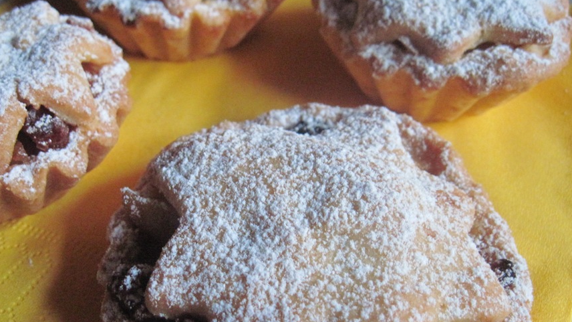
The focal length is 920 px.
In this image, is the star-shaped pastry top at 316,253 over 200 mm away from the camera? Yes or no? no
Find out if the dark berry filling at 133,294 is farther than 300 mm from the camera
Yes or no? no
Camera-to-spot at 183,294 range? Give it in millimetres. 137 mm
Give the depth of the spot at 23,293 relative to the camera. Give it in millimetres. 156 mm
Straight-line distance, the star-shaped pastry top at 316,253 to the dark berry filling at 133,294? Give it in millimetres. 29 mm
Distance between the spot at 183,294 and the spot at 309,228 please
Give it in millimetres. 21 mm
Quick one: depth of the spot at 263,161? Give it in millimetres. 146 mm
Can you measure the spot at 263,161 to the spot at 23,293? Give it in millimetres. 47 mm
